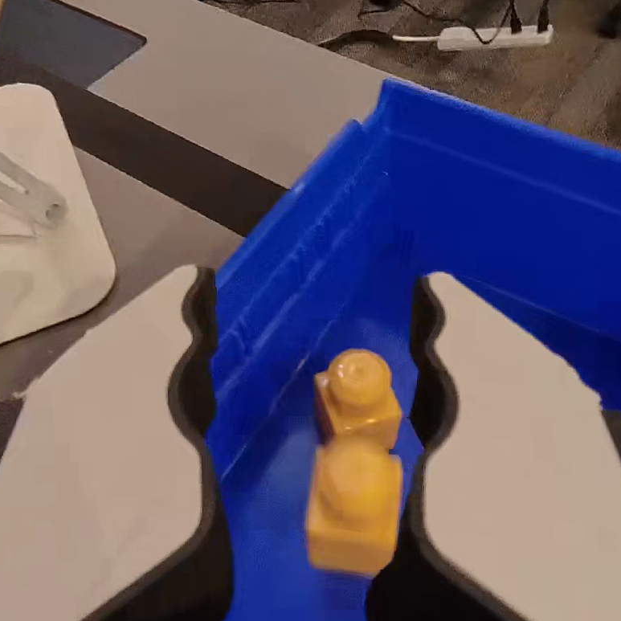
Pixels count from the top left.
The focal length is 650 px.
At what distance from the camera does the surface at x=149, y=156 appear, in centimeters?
about 44.1cm
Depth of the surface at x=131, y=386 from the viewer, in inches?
about 3.7in
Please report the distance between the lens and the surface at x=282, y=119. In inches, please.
about 18.1in
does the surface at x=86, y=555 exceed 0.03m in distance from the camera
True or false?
true
